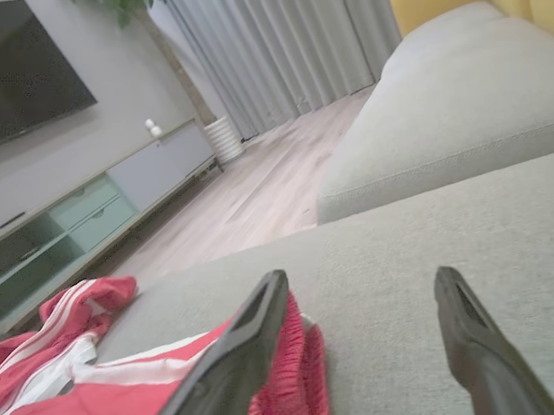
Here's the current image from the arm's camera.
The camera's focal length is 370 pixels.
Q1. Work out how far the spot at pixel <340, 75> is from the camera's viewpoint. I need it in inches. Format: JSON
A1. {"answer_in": 148}

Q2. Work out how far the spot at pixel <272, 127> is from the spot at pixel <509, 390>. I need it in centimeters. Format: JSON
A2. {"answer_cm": 432}

